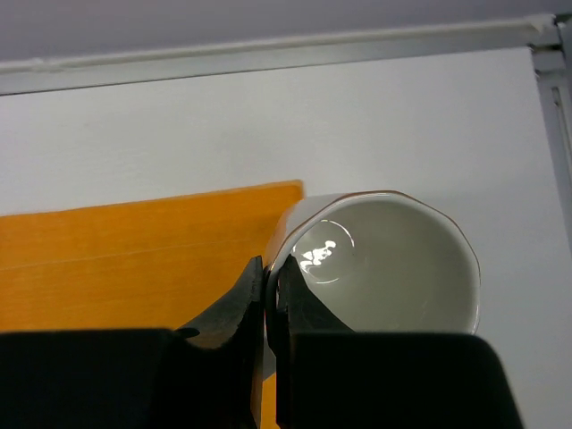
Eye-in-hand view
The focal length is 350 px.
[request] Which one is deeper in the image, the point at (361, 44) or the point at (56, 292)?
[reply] The point at (361, 44)
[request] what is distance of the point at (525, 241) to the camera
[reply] About 346 mm
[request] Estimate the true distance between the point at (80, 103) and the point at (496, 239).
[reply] About 422 mm
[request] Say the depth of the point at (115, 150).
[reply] About 328 mm
